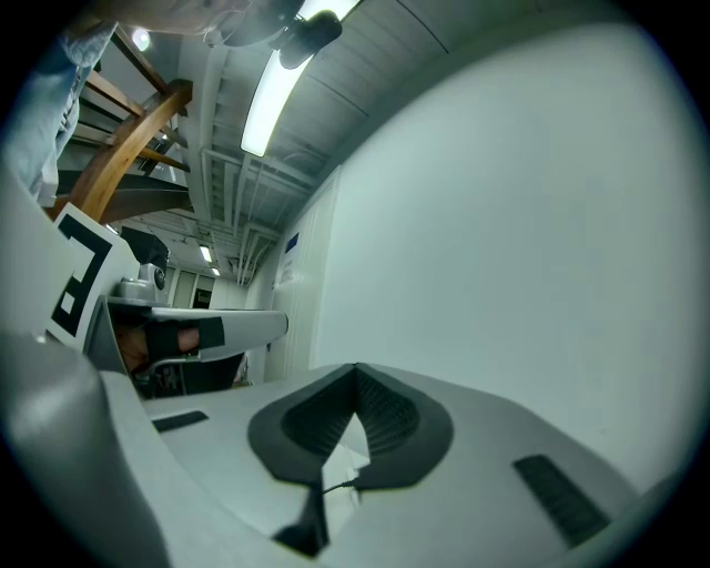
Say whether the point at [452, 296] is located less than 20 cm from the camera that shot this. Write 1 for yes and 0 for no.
0
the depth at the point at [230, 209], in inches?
60.9 in.
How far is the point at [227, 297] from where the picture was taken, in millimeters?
4057 mm.
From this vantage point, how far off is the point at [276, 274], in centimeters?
151.8 cm.
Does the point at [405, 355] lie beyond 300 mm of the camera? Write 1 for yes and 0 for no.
1
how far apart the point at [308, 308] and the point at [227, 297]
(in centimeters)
471.0 cm.
